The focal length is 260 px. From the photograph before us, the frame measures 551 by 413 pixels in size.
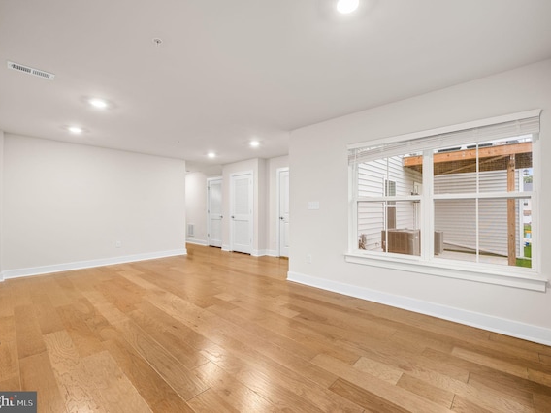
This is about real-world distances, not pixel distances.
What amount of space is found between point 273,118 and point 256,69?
52.4 inches

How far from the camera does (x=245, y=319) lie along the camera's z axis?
280cm

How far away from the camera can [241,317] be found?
2.85m

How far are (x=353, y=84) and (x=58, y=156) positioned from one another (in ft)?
17.9

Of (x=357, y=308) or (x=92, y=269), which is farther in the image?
(x=92, y=269)

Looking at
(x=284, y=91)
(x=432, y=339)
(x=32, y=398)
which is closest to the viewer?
(x=32, y=398)

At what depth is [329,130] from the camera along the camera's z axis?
3.82 m

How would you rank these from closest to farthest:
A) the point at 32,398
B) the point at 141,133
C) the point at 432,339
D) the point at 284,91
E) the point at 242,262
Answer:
the point at 32,398
the point at 432,339
the point at 284,91
the point at 141,133
the point at 242,262

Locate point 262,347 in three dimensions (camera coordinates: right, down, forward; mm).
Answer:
(-109, 1202, 2235)

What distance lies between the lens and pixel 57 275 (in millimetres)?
4673

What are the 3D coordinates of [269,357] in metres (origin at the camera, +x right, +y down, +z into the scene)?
(-0.05, 1.20, 2.09)

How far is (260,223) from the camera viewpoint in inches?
267

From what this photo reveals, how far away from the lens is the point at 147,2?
167 cm

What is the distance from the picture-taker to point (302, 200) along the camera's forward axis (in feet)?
13.6

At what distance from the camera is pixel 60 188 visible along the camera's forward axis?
507 cm

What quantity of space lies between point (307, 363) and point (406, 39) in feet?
8.52

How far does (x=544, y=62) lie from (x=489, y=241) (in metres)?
1.67

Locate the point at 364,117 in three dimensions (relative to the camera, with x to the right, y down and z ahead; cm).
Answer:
(117, -117, 344)

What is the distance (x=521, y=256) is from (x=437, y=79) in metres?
1.89

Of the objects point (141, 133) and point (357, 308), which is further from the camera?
point (141, 133)

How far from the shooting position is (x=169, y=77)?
2.61 m

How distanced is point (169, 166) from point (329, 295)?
5.12 m

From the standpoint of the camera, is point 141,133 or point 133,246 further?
point 133,246
